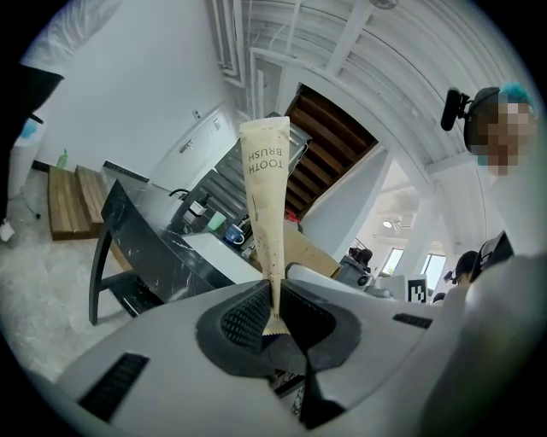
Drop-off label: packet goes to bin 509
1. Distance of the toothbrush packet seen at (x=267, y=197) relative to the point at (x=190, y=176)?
around 3.37 m
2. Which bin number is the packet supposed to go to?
It's supposed to go to bin 509.
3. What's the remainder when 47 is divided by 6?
The remainder is 5.
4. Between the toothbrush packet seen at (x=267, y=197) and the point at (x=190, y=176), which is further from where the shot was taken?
the point at (x=190, y=176)
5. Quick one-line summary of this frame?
A gripper holds a beige packet labelled "TOOTH BRUSH" upside down in a white room, with a black marbled table behind it.
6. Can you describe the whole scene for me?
It's a wide fisheye view of a bright room with white walls and a white ceiling with exposed beams, seen past a gripper pinching a beige packet. A dark marbled table stands on the left near some wooden steps, with assorted items beyond it. A person with a blurred face is at the right edge, and part of someone else shows at the left.
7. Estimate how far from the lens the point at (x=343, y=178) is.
around 1.93 m
